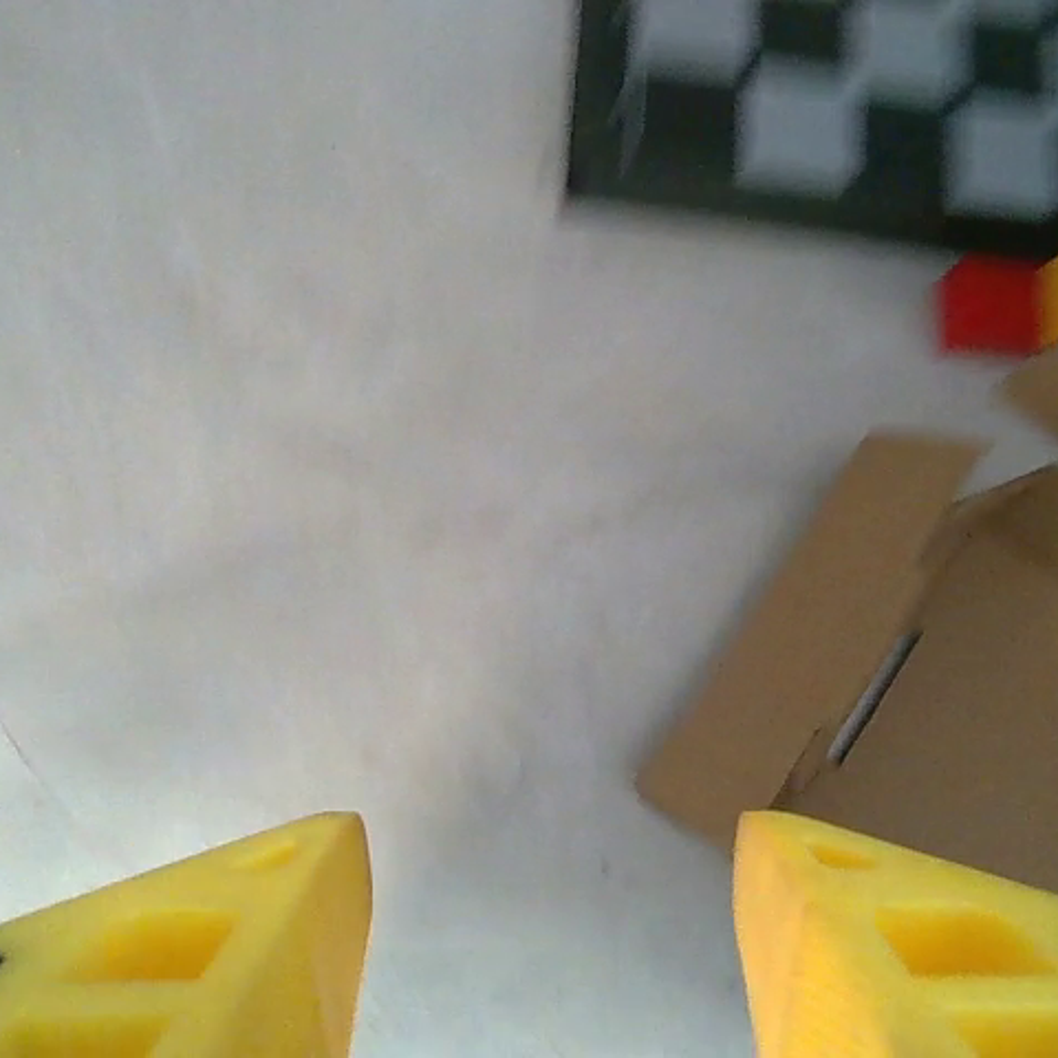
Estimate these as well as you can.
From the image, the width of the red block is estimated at 3.7 cm.
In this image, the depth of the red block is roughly 32.1 cm.
